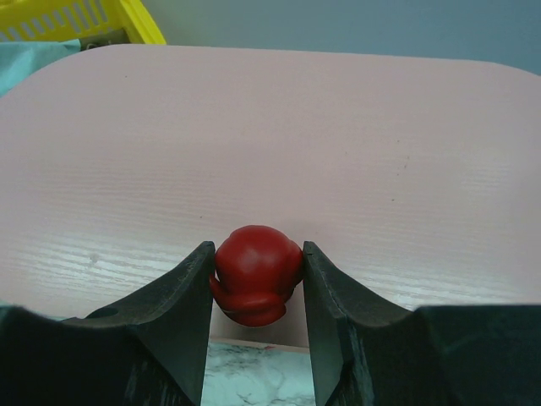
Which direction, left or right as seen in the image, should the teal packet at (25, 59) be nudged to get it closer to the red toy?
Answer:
right
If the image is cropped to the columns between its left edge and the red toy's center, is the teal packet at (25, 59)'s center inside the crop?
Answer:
yes
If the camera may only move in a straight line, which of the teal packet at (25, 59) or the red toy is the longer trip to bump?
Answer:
the teal packet
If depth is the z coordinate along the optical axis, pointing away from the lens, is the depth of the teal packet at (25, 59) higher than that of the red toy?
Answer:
yes
